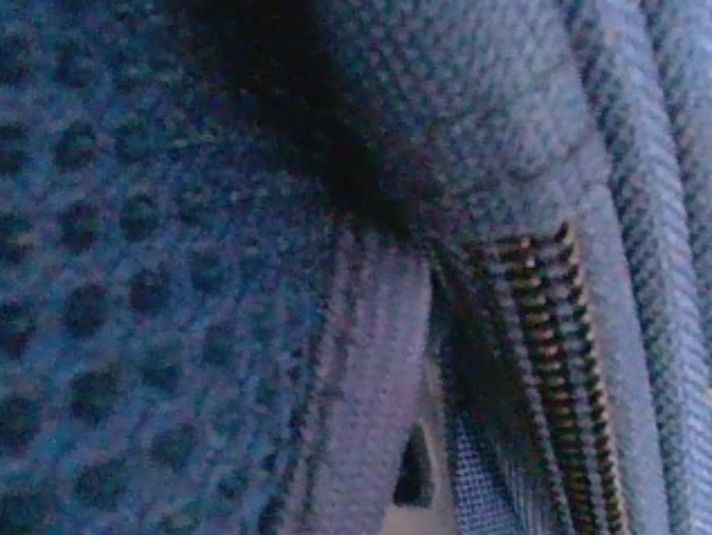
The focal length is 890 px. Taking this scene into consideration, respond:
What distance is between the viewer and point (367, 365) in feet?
0.198

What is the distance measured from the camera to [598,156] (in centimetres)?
6.4

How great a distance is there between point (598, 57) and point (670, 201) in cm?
1.5

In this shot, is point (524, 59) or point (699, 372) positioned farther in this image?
point (699, 372)

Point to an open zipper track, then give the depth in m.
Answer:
(560, 428), 0.079 m

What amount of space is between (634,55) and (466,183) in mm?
15

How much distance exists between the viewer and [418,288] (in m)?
0.065

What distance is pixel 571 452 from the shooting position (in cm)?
8.1

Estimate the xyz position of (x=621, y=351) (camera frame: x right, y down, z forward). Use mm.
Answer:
(22, 7, 74)

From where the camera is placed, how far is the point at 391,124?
0.061 m

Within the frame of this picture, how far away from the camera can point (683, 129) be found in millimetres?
69

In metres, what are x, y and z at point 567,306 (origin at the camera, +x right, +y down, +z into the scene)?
(0.017, 0.003, 0.070)

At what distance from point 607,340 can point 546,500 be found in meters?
0.023

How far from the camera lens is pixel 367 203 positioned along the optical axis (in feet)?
0.219

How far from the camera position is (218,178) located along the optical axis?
60 millimetres

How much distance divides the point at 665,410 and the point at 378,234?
0.034m
